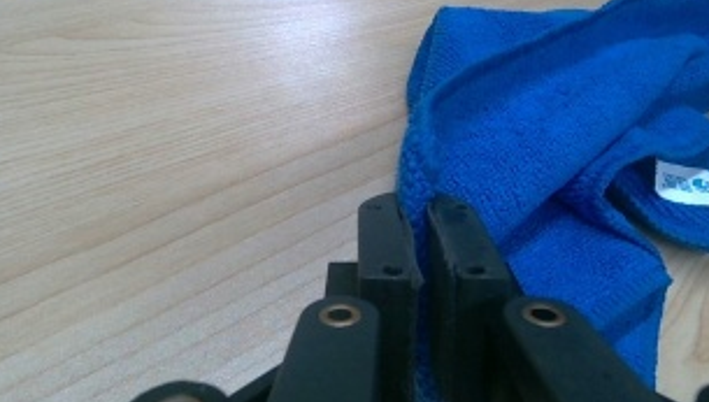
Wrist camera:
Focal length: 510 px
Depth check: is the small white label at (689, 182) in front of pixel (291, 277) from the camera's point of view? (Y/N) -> N
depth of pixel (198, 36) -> About 21.9 cm from the camera.
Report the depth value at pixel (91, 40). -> Pixel (91, 40) sits about 20.7 cm away.
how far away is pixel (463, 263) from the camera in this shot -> Looks like 8.1 cm.
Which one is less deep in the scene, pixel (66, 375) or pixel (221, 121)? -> Should be pixel (66, 375).
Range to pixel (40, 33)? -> The depth is 20.5 cm.
